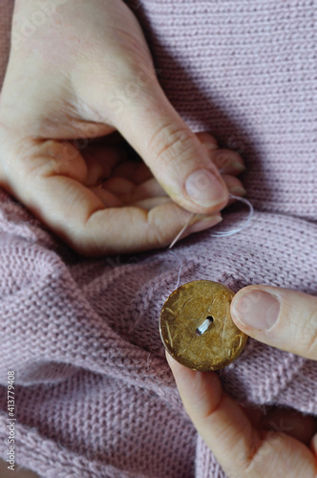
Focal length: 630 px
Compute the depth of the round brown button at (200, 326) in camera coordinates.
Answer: Its depth is about 0.207 m.
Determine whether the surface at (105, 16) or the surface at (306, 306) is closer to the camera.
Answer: The nearer one is the surface at (306, 306).
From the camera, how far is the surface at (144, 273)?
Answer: About 0.243 m.
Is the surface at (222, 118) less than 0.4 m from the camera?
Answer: yes
